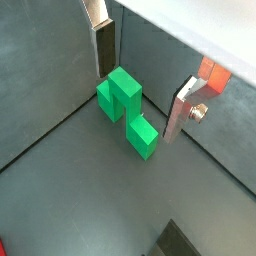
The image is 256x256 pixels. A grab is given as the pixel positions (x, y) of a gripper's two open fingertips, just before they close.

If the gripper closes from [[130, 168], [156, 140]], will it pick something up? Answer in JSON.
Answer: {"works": false, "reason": "off_balance"}

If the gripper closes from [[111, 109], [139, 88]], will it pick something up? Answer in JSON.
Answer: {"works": true}

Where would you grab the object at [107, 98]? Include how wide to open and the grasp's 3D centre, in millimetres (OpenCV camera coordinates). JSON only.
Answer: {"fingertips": [[118, 120], [147, 94]], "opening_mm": 75, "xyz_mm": [16, -32, 298]}

